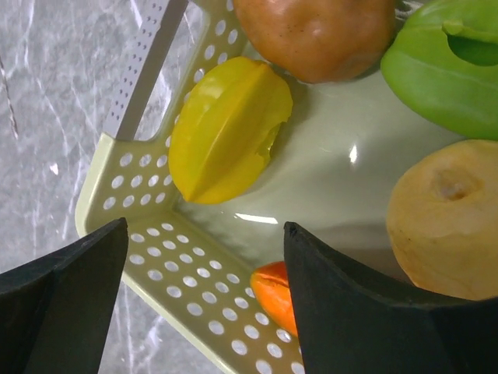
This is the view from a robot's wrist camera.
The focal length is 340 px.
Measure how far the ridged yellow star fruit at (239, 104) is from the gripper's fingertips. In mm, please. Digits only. 69
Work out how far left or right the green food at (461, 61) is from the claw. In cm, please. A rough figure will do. 10 right
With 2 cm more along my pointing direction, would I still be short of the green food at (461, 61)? yep
